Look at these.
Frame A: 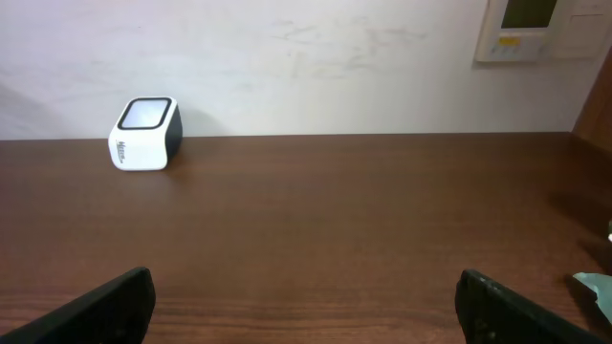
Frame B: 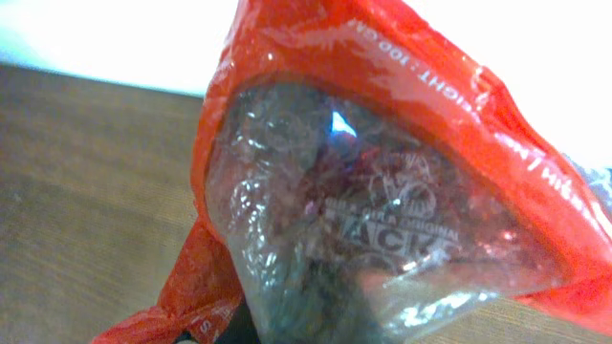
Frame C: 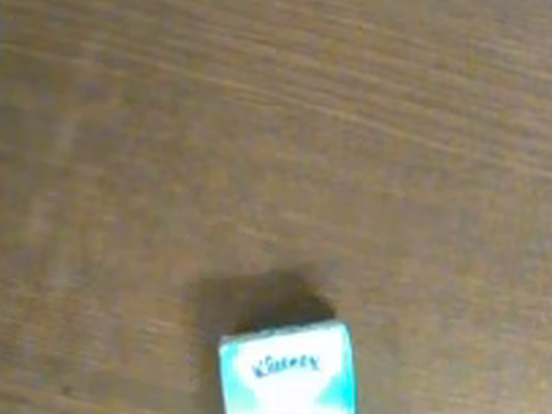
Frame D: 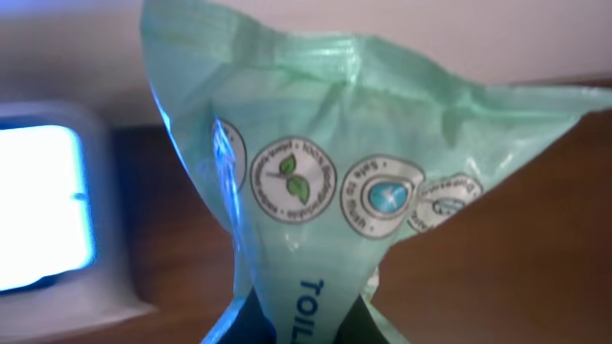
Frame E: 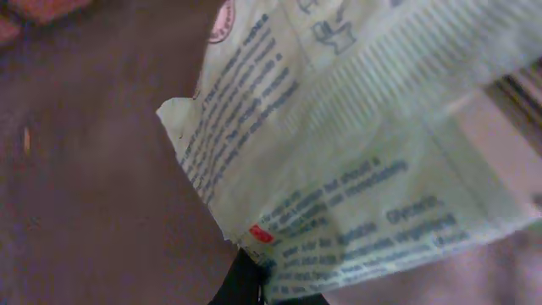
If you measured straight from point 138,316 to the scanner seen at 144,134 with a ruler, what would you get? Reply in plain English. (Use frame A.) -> The straight-line distance between point 138,316 and the scanner seen at 144,134 is 45.5 cm.
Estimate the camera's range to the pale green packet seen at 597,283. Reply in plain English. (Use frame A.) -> The z-distance from the camera to the pale green packet seen at 597,283 is 27.9 cm.
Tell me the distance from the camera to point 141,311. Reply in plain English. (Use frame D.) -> The picture puts point 141,311 at a depth of 21.0 cm.
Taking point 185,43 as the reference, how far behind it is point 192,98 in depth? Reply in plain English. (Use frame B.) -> Seen from the camera, point 192,98 lies further off than point 185,43 by about 7.6 cm.
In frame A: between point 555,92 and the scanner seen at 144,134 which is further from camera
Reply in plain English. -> Between the scanner seen at 144,134 and point 555,92, the one that lies farther from the camera is point 555,92.
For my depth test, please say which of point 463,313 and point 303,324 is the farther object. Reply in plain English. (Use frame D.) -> Depth comparison of point 463,313 and point 303,324: the farther is point 463,313.
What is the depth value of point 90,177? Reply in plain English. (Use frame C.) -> The camera sees point 90,177 at a depth of 39.2 cm.
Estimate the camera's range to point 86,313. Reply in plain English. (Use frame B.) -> The picture puts point 86,313 at a depth of 29.4 cm.
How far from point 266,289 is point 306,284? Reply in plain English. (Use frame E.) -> Taking depth into account, point 306,284 and point 266,289 are 1.0 cm apart.
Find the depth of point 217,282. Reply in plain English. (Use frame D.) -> Point 217,282 has a depth from the camera of 22.0 cm.
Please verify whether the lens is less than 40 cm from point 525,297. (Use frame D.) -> yes
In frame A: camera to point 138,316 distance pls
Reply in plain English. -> The scene depth at point 138,316 is 8.6 cm.
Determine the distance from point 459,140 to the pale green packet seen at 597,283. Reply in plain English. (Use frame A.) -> The 3D distance between point 459,140 and the pale green packet seen at 597,283 comes to 35.7 cm.
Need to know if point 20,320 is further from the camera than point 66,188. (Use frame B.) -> no
